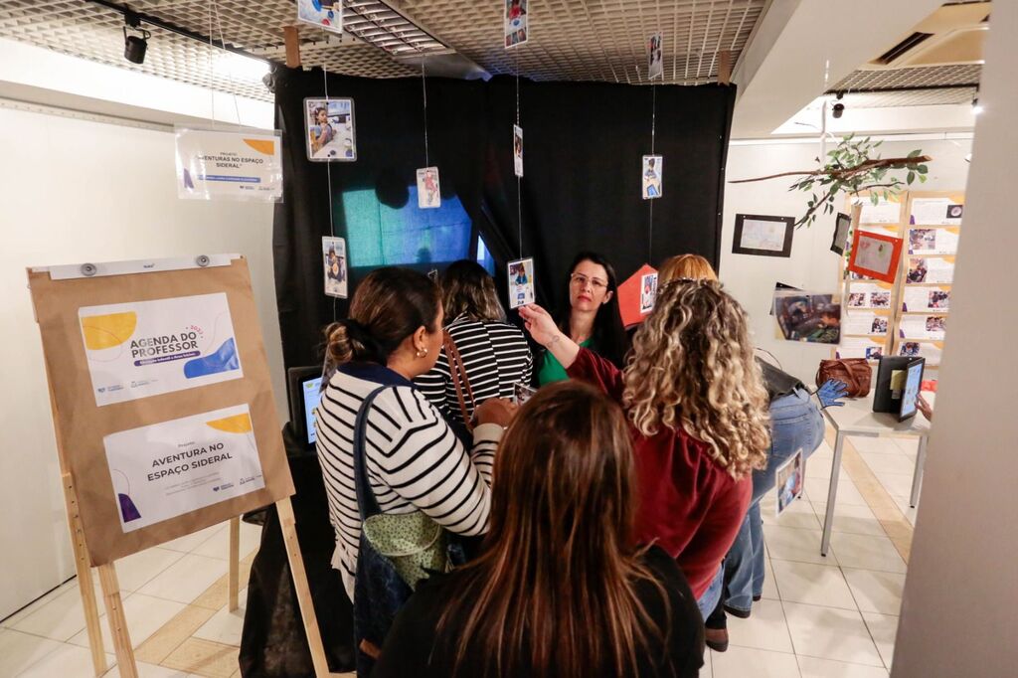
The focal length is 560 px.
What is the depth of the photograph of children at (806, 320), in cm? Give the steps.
Endpoints: (772, 313), (841, 313)
True size ≈ 34.4 cm
Apparent size = 841 − 772 = 69 px
Depth = focal length × true size ÷ apparent size = 560 × 34.4 ÷ 69 = 279.2 cm
